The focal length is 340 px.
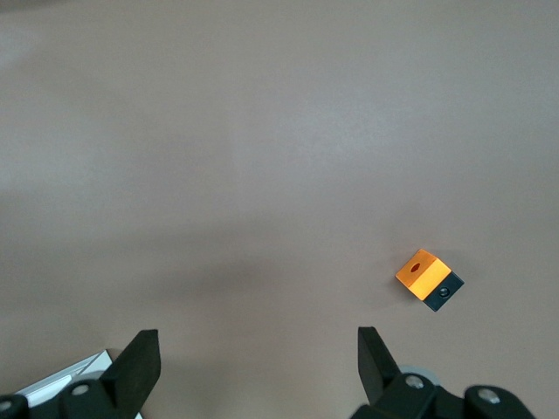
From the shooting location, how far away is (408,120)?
1.974ft

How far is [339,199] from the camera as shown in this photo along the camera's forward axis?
622 millimetres

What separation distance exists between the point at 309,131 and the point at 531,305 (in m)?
0.54

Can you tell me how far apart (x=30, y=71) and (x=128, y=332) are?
1.702ft

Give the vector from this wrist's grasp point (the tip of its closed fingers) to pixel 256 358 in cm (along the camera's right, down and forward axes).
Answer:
(-3.9, 23.1, 50.1)

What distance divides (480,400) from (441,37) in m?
0.64

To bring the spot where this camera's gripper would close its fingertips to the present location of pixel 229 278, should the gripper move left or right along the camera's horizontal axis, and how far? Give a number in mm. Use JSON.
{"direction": "left", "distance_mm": 89}

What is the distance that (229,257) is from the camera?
64.1 centimetres

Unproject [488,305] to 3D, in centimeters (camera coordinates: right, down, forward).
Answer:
(39.6, 18.0, 64.0)

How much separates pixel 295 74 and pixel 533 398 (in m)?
0.77

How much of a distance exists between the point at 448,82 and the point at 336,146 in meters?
0.23

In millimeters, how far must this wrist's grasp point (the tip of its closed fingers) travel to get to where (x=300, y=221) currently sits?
469

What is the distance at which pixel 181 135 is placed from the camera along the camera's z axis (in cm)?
61.5

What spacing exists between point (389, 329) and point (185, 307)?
39.6cm

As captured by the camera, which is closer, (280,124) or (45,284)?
(280,124)

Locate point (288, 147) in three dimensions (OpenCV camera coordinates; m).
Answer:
(0.013, -0.114, 0.613)

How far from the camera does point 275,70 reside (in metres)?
0.60

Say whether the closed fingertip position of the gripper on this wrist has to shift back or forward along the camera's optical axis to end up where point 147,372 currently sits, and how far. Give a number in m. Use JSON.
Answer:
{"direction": "back", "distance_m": 0.024}

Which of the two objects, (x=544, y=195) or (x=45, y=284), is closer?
(x=544, y=195)

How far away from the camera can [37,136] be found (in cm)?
61.9

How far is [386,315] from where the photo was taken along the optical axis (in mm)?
648

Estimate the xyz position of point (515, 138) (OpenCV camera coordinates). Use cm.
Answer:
(42.0, -13.0, 60.1)

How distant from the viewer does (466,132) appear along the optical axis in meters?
0.60

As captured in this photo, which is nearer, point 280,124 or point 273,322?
point 280,124

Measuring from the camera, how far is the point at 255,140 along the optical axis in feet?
2.01
